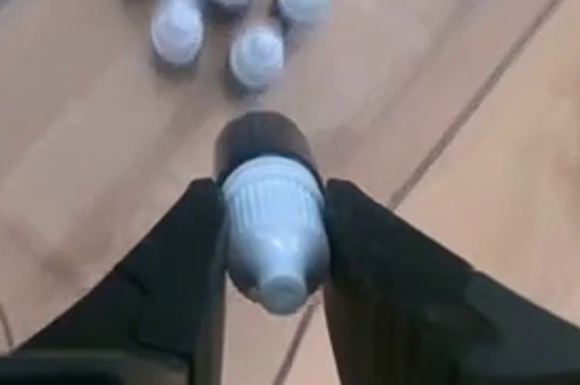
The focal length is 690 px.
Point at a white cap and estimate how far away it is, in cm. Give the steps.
Pixel: (259, 47)
Edges: (256, 24), (256, 89)
Size in the image = 89 − 24 = 65 px
Real size ≈ 2.2 cm
Depth = focal length × real size / size in the image = 690 × 2.2 / 65 = 23.4 cm
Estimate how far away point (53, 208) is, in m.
0.251
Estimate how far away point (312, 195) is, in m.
0.101
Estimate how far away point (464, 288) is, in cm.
7.0
